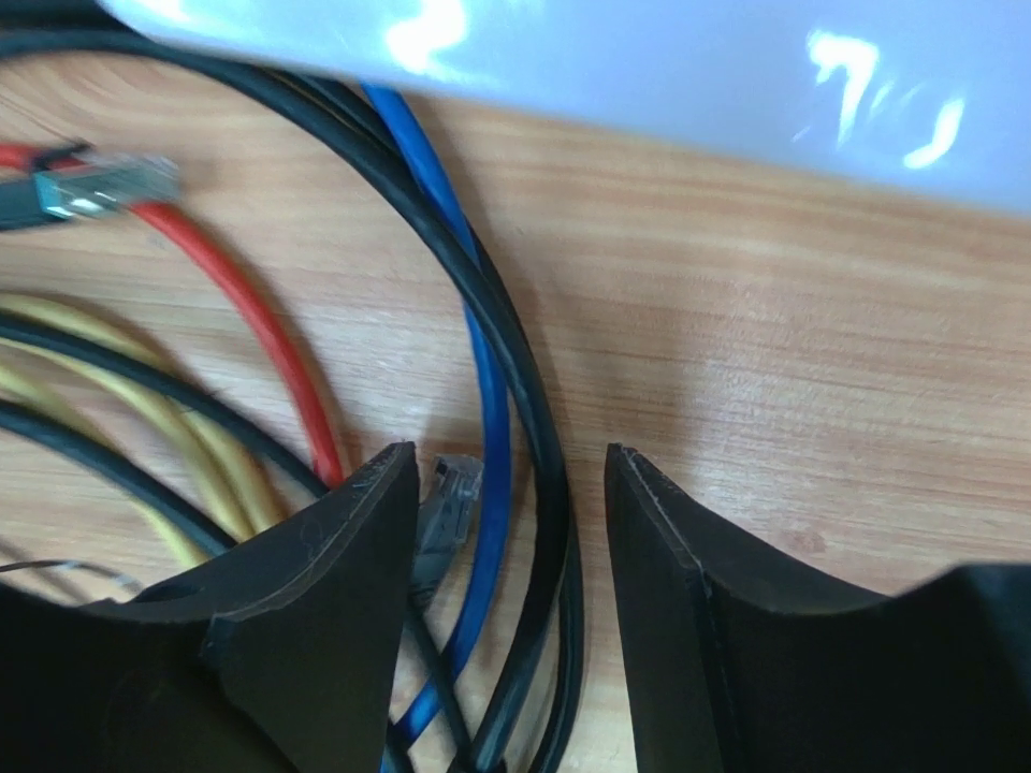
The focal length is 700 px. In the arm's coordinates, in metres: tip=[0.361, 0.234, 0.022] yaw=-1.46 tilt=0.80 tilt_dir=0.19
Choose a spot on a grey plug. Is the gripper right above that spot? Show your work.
Grey plug: pixel (446, 508)
Where the gripper would land: (509, 460)
Gap right in the image ~ -0.015 m
Gap up in the image ~ -0.011 m
Image right, in the arm's axes = (cos(yaw), sin(yaw)) = (cos(-1.46), sin(-1.46)) = (0.111, -0.994)
Image up, in the arm's axes = (-sin(yaw), cos(yaw)) = (0.994, 0.111)
Move = gap right * image right + gap up * image up = -0.015 * (0.111, -0.994) + (-0.011) * (0.994, 0.111) = (-0.013, 0.014) m
Target = tip + move = (0.361, 0.234) + (-0.013, 0.014) = (0.348, 0.248) m
Distance to move = sqrt((-0.013)**2 + 0.014**2) = 0.019 m
Lined up (within 0.02 m)? 0.019 < 0.02, so yes
